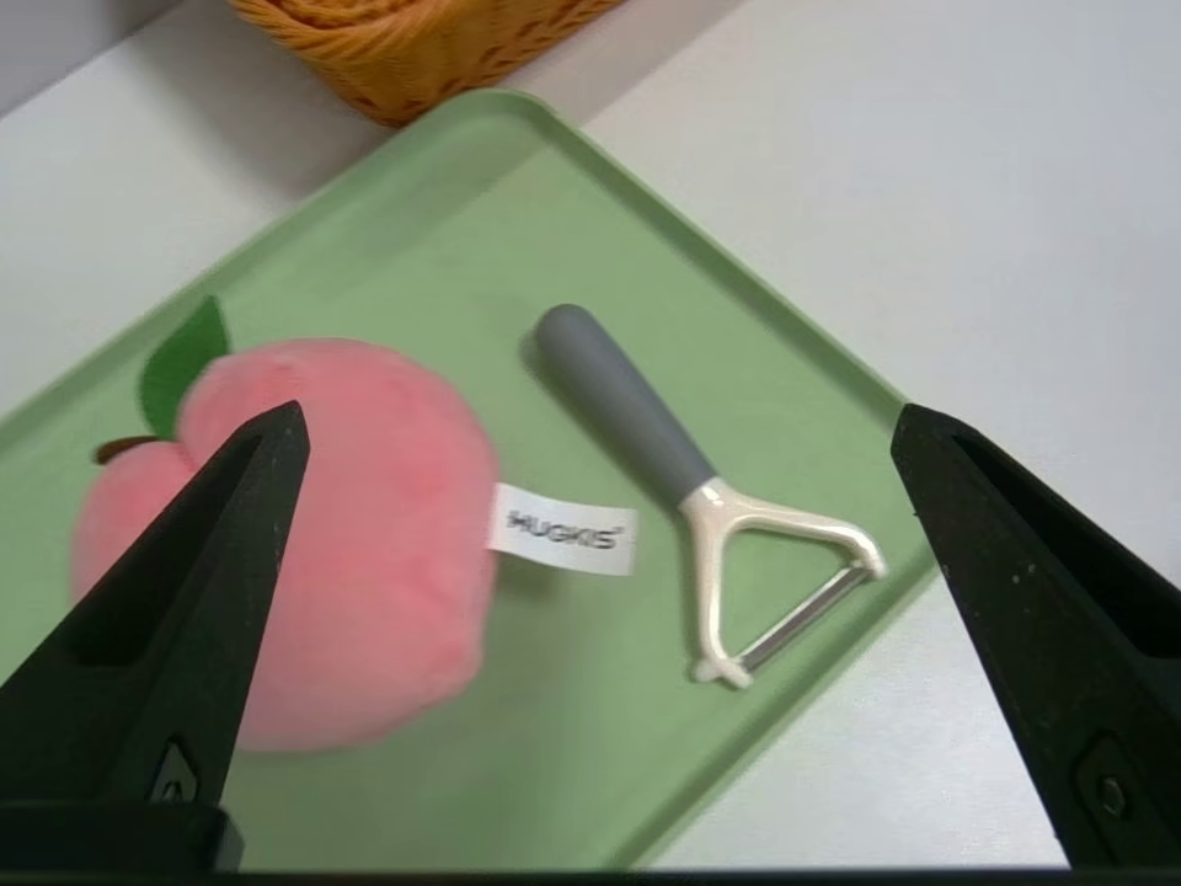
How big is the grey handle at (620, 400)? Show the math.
Real size ~ 8.3 cm
Endpoints: (546, 312), (695, 489)
Size in pixels = sqrt((695 - 546)**2 + (489 - 312)**2) = 231 px
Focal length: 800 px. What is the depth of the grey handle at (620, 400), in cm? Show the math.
Distance = focal length * real size / size in pixels = 800 * 8.3 / 231 = 28.7 cm
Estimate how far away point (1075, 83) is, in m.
0.33
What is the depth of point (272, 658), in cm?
19.7
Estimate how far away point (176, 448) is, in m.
0.22
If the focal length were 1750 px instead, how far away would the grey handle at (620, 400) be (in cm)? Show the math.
Distance = focal length * real size / size in pixels = 1750 * 8.3 / 231 = 62.9 cm
